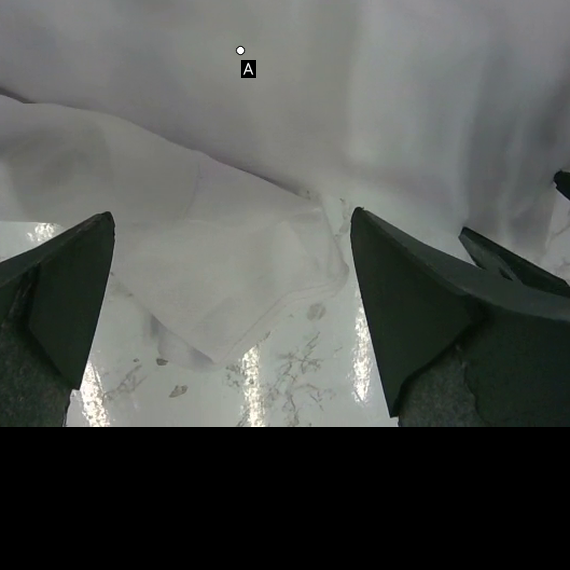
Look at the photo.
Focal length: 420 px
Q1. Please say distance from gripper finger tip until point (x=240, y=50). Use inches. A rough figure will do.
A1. I'd put it at 3 inches.

